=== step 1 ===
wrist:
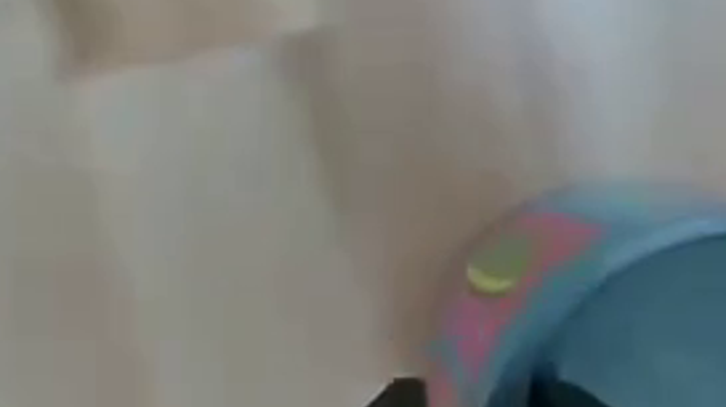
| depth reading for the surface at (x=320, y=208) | 5.8 in |
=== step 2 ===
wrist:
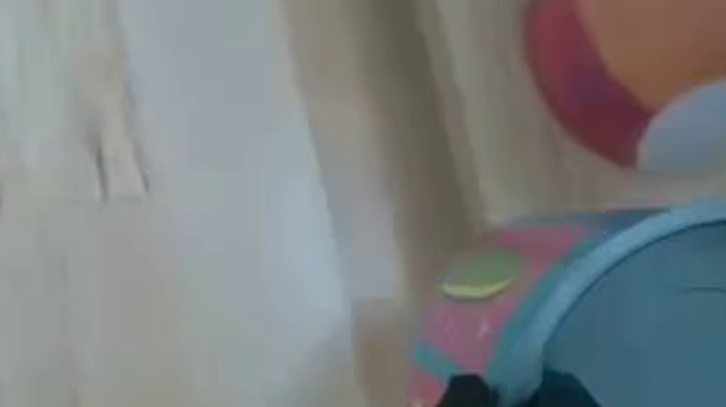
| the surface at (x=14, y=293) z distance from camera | 8.4 in |
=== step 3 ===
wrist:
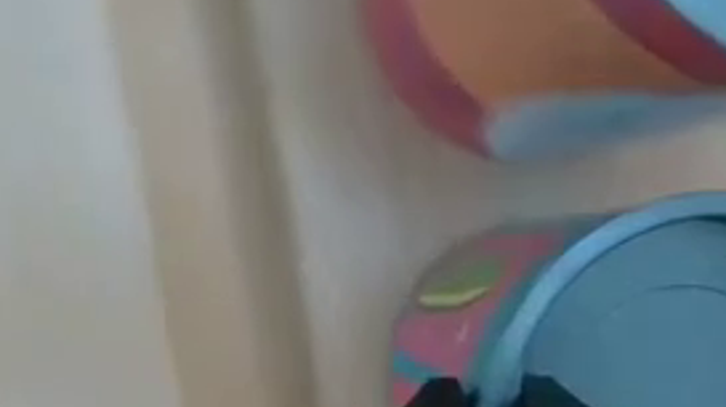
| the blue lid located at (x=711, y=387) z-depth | 4.4 in |
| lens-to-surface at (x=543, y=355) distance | 4.2 in |
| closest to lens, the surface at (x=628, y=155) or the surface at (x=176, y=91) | The surface at (x=628, y=155) |
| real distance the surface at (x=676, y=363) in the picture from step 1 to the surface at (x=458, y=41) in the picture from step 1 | 2.5 in |
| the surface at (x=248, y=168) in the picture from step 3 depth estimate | 7.7 in |
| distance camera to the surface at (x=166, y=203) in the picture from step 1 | 5.7 in |
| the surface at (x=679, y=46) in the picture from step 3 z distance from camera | 3.3 in |
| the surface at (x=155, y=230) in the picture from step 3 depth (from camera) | 7.6 in |
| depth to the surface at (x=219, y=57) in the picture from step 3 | 7.7 in |
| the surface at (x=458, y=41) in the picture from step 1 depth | 5.7 in |
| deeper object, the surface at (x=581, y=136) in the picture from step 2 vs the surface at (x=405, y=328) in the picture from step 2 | The surface at (x=405, y=328) in the picture from step 2 |
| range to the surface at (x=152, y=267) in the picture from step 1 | 5.8 in |
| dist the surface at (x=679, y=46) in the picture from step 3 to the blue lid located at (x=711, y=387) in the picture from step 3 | 2.0 in |
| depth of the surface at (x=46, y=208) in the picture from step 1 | 5.7 in |
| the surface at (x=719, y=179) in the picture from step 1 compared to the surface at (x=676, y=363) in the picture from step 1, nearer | The surface at (x=676, y=363) in the picture from step 1 |
